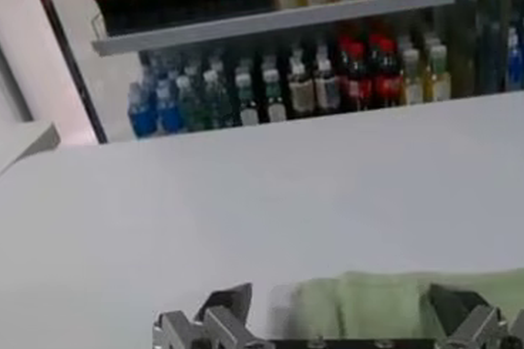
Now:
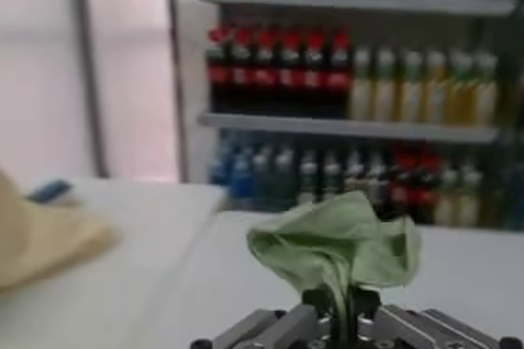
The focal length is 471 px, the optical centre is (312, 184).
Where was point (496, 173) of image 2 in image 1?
[465, 40]
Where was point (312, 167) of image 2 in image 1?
[247, 78]
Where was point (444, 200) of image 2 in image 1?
[410, 84]
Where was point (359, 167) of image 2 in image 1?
[301, 67]
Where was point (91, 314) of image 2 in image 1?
out of view
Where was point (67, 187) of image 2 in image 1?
out of view
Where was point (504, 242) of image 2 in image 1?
[451, 126]
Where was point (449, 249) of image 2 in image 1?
[359, 156]
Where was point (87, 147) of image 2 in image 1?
[11, 109]
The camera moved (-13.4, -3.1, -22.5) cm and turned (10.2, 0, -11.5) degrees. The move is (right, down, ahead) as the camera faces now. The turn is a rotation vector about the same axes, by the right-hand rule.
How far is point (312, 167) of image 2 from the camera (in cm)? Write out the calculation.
In image 1: (247, 78)
Lens distortion: small
Without the rotation = (247, 78) rotated by (-10.2, 0, 11.5) degrees = (262, 153)
Parallax in x = 262 − 312 = -50 px
Pixels from centre = 262 − 312 = -50 px
Depth = (focal length × move right − pixels from centre × move ahead) ÷ parallax = (471 × (-13.4) − (-50) × (-22.5)) ÷ (-50) = (-6311.4 − 1125) ÷ (-50) = -7436.4 ÷ (-50) = 148.7 cm
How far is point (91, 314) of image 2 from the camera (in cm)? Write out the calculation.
In image 1: out of view, so can't triangulate
Estimated depth ≈ 44.0 cm
